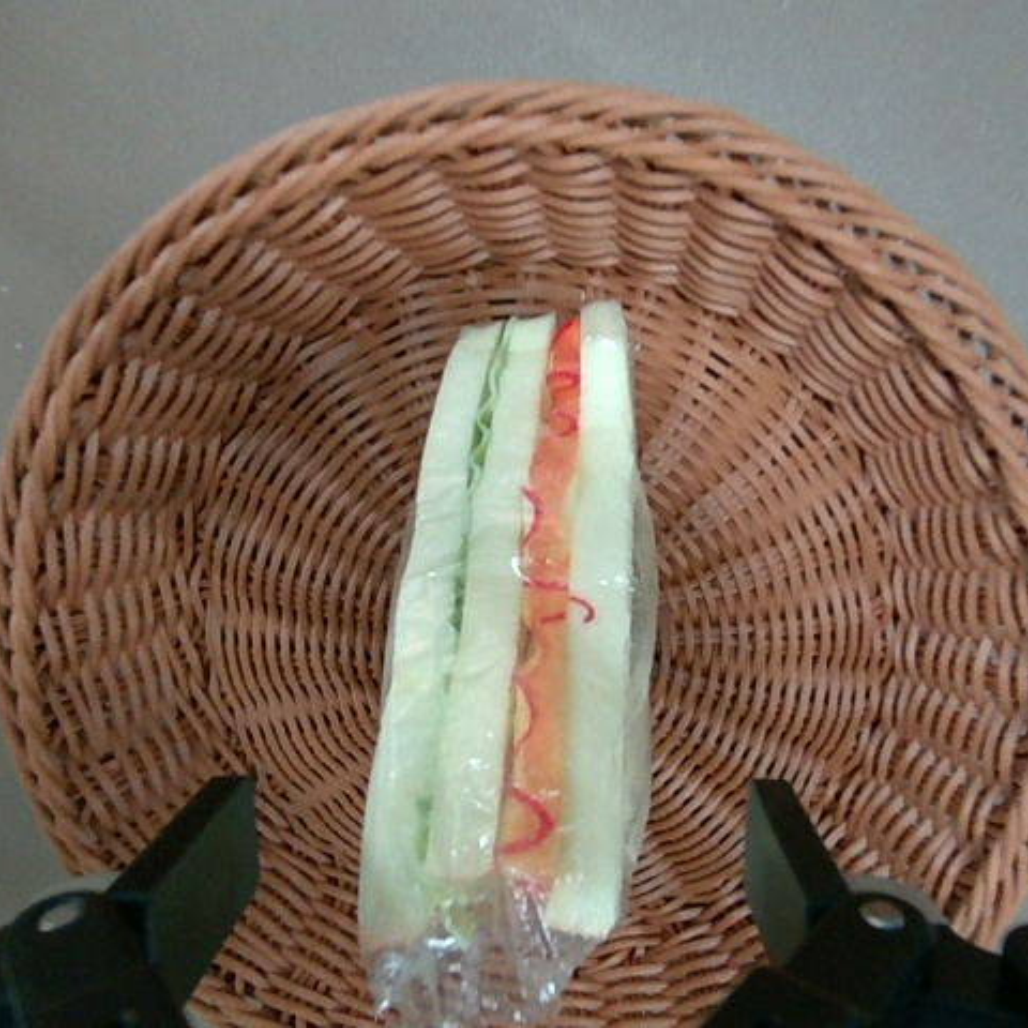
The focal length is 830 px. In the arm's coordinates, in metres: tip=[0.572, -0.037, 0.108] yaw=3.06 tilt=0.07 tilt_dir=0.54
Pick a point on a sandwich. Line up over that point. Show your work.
Sandwich: at (515, 667)
Spot straight below the gripper: (507, 791)
Offset right in the image ≈ 0.001 m
Offset up in the image ≈ 0.023 m
Image right, in the arm's axes = (cos(yaw), sin(yaw)) = (cos(3.06), sin(3.06)) = (-0.997, 0.082)
Image up, in the arm's axes = (-sin(yaw), cos(yaw)) = (-0.082, -0.997)
Move = offset right × image right + offset up × image up = 0.001 × (-0.997, 0.082) + 0.023 × (-0.082, -0.997) = (-0.003, -0.023) m
Goal = tip + move = (0.572, -0.037) + (-0.003, -0.023) = (0.569, -0.060) m
Length of the move = √((-0.003)² + (-0.023)²) = 0.023 m
Lined up to begin with (within 0.02 m)? 0.023 ≥ 0.02, so no
